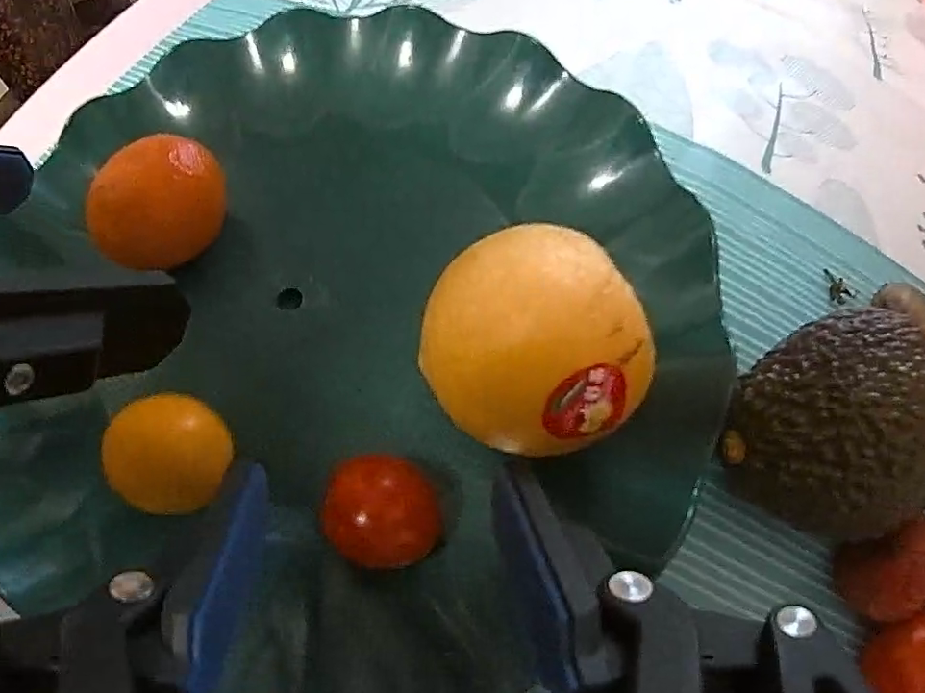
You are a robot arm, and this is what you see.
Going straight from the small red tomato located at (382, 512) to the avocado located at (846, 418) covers 10.8 cm.
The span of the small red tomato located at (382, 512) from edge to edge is 2.9 cm.
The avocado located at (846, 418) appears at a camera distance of 9.9 cm.
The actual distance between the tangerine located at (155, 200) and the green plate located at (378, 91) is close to 9.2 cm.
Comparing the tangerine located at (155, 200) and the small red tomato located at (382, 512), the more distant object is the tangerine.
